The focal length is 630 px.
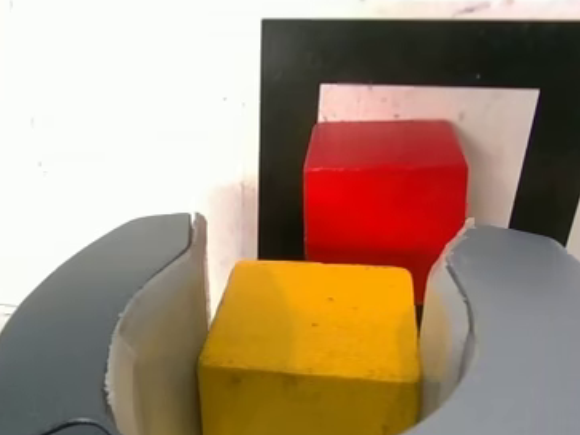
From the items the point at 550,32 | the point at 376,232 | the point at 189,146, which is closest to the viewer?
the point at 376,232

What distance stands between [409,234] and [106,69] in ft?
0.357

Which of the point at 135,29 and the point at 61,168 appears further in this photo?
the point at 61,168

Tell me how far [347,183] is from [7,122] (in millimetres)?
125

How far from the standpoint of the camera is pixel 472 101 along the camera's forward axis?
0.193 metres

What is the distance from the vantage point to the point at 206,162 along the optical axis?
208mm

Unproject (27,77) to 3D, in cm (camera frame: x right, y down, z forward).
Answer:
(-8.7, -4.7, 20.2)

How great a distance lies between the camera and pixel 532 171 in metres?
0.199

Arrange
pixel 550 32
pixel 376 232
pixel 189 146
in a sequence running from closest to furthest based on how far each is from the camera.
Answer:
pixel 376 232 < pixel 550 32 < pixel 189 146

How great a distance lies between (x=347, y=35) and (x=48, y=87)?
0.318 feet

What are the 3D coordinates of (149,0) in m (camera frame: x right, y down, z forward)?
(-0.042, -0.064, 0.189)

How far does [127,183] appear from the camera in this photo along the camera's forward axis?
213mm

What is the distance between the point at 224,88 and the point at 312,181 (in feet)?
0.181

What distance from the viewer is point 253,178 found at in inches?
8.19

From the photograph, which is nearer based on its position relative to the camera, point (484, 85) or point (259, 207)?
point (484, 85)

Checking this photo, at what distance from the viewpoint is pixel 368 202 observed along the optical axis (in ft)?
0.523

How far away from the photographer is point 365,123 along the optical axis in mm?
194

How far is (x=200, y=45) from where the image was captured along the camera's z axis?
193 mm

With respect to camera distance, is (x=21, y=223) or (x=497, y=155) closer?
(x=497, y=155)

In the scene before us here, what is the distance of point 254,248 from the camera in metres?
0.219

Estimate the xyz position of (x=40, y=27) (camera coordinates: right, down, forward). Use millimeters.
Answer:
(-79, -60, 195)

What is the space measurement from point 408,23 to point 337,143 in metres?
0.040
